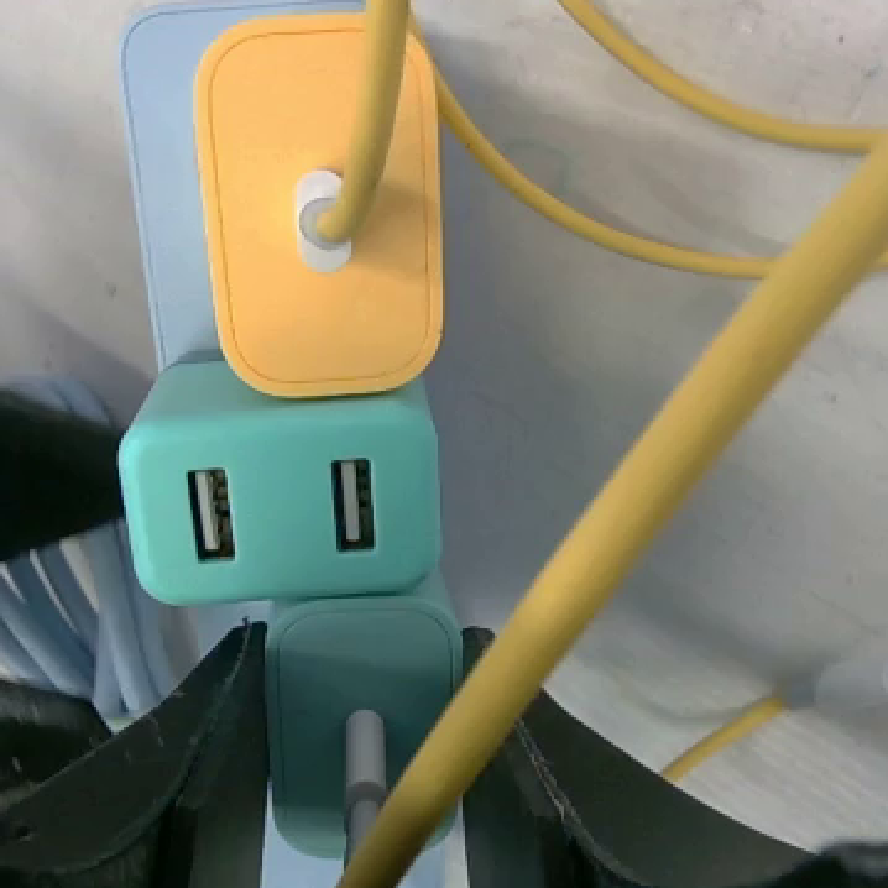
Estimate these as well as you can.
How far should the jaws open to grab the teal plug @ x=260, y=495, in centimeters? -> 2.6 cm
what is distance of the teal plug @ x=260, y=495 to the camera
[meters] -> 0.123 m
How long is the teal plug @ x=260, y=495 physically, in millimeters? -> 40 mm
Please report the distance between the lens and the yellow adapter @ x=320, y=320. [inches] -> 4.6 in
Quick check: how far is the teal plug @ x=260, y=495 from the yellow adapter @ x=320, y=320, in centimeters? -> 2.3 cm
